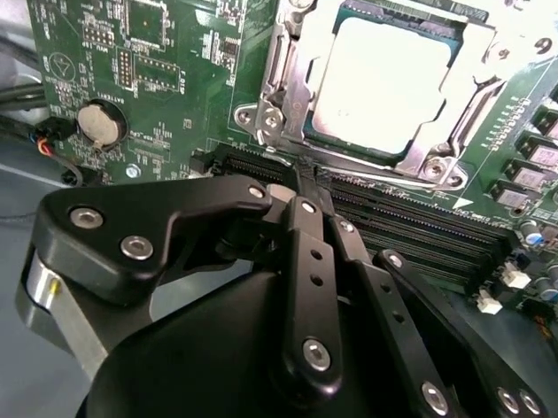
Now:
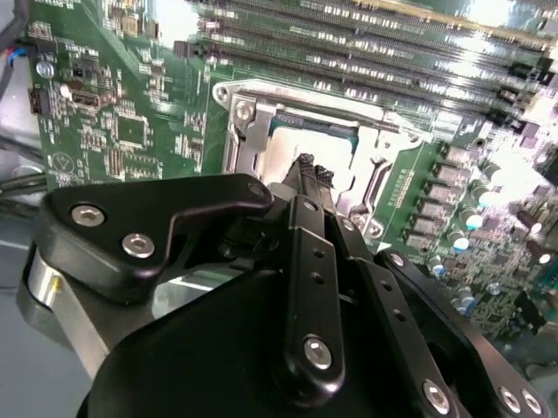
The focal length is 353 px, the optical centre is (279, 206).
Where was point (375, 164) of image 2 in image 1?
[478, 84]
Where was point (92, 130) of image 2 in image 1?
[96, 21]
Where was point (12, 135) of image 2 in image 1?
[4, 30]
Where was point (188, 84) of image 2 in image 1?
out of view
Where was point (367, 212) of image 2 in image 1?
[451, 154]
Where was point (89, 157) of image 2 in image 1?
[93, 59]
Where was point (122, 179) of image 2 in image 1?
[135, 92]
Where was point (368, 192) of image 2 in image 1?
[459, 126]
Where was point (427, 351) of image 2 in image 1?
on the gripper
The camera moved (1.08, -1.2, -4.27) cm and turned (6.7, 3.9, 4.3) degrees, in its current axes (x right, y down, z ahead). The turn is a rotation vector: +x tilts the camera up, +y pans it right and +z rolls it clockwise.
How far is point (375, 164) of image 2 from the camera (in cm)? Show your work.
Match in image 1: (478, 84)
Lens distortion: small
Corrected for the turn = (478, 84) rotated by (-6.7, -3.9, -4.3) degrees = (434, 119)
Parallax in x = 434 - 375 = 59 px
Pixels from centre = 434 - 279 = 155 px
Depth = (focal length * move right - pixels from centre * move ahead) / parallax = (353 * 1.08 - 155 * (-4.27)) / 59 = (381.24 - (-661.85)) / 59 = 1043.09 / 59 = 17.7 cm
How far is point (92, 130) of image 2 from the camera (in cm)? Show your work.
Match in image 1: (96, 21)
Lens distortion: small
Corrected for the turn = (96, 21) rotated by (-6.7, -3.9, -4.3) degrees = (63, 79)
Parallax in y = 79 - 130 = -51 px
Pixels from centre = 79 - 206 = -127 px
Depth = (focal length * move down - pixels from centre * move ahead) / parallax = (353 * (-1.2) - (-127) * (-4.27)) / (-51) = (-423.6 - 542.29) / (-51) = -965.89 / (-51) = 18.9 cm
